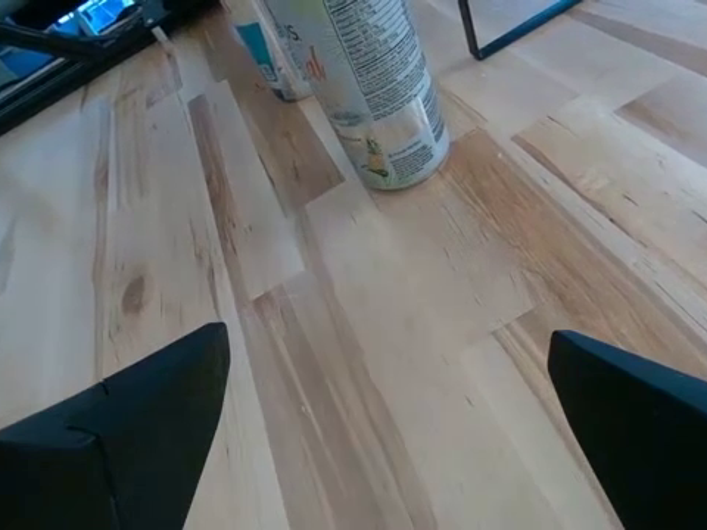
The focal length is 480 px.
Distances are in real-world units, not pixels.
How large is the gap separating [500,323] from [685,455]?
0.126 metres

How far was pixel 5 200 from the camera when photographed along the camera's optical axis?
19.02 inches

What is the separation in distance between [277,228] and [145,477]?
9.06 inches

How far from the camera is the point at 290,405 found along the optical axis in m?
0.212

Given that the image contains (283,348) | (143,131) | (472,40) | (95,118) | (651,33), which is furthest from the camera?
(95,118)

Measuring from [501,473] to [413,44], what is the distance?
18.2 centimetres

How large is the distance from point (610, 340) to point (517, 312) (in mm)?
36

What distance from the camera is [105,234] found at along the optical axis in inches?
14.42

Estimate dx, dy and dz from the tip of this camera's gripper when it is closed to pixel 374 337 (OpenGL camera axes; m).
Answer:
(-0.001, -0.014, -0.108)

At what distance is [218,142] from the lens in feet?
1.265

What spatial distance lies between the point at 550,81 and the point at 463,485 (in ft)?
0.746

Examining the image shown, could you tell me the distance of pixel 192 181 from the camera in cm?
36.5

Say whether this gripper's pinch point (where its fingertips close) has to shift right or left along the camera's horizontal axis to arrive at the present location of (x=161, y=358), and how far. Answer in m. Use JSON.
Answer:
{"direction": "left", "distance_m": 0.044}

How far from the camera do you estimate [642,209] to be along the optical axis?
0.204m

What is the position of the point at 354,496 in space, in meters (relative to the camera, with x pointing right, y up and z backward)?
(0.000, -0.087, -0.178)

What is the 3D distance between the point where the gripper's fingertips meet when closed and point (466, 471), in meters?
0.086

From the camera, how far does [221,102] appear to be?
0.429 meters

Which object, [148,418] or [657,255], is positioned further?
[657,255]

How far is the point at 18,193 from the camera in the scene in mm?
481

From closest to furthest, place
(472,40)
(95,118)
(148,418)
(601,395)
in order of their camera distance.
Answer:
(148,418) < (601,395) < (472,40) < (95,118)

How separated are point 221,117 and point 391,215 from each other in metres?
0.225

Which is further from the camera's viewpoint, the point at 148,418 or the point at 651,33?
the point at 651,33

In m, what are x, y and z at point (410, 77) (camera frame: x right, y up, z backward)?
(0.026, 0.088, -0.223)

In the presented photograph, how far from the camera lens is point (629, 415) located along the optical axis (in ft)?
0.274

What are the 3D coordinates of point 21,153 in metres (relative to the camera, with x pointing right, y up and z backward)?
(-0.385, 0.129, -0.549)

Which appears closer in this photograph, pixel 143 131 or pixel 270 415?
pixel 270 415

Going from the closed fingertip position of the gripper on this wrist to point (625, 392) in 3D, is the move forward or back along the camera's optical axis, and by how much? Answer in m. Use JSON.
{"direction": "back", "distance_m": 0.024}
